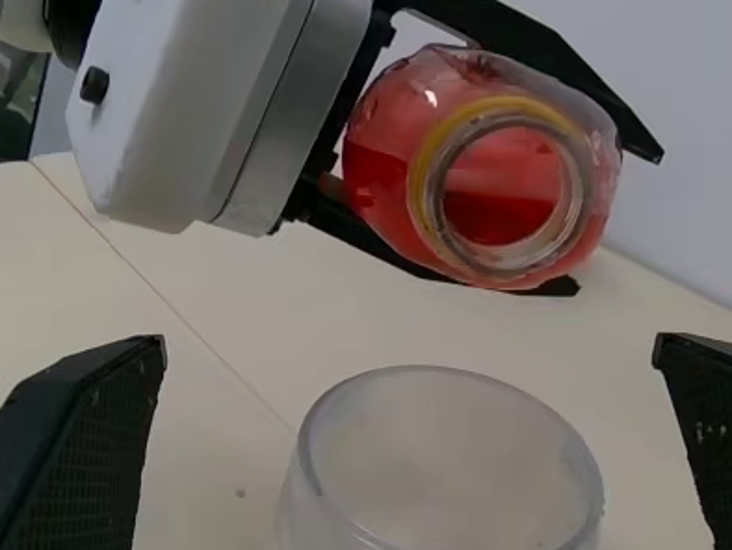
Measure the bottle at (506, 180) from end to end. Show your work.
True span ≈ 5.5 cm
Edges: (355, 113), (605, 224)
Span in the image = √((605 - 355)² + (224 - 113)²) = 274 px
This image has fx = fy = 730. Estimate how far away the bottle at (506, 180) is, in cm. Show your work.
Distance = focal length × true span / span in the image = 730 × 5.5 / 274 = 14.7 cm
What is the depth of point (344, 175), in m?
0.15
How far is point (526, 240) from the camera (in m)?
0.15
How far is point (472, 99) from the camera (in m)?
0.14
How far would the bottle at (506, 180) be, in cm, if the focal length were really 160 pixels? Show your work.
Distance = focal length × true span / span in the image = 160 × 5.5 / 274 = 3.2 cm
